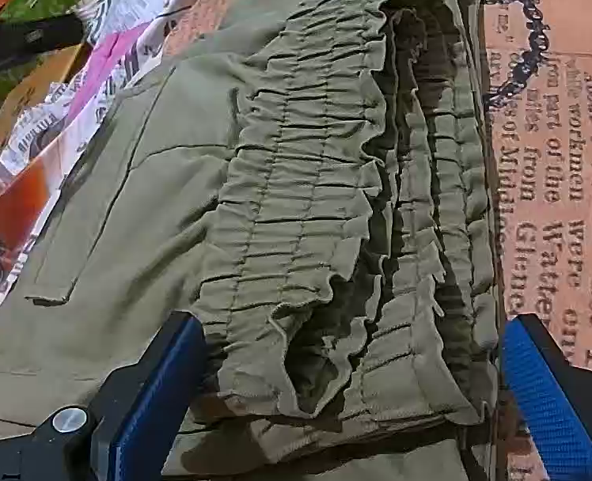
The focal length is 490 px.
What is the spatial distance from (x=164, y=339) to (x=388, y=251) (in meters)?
0.060

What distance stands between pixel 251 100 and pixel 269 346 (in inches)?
3.57

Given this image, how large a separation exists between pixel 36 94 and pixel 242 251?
910 mm

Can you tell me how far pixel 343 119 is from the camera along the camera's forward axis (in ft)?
0.485

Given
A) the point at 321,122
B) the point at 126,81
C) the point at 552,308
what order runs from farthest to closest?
the point at 126,81
the point at 321,122
the point at 552,308

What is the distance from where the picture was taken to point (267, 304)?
0.120 meters

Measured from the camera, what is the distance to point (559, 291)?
128mm

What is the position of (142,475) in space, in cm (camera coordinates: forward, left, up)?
(7.6, 2.7, -4.1)

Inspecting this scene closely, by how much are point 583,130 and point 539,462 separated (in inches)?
4.75

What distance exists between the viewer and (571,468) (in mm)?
66

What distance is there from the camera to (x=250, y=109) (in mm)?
162

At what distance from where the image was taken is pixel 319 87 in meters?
0.157

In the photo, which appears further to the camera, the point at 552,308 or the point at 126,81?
the point at 126,81

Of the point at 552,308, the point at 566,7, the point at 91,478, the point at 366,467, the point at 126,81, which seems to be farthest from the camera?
the point at 126,81

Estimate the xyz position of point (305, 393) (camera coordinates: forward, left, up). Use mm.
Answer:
(109, -2, -35)

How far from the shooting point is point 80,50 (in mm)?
830

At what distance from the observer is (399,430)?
0.338ft

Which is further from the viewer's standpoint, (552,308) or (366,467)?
(552,308)

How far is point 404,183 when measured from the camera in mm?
140

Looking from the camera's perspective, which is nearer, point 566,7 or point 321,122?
point 321,122

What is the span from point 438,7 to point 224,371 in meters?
0.158

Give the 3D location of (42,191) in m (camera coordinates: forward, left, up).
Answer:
(0.457, 0.264, 0.046)

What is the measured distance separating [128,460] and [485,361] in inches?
3.35
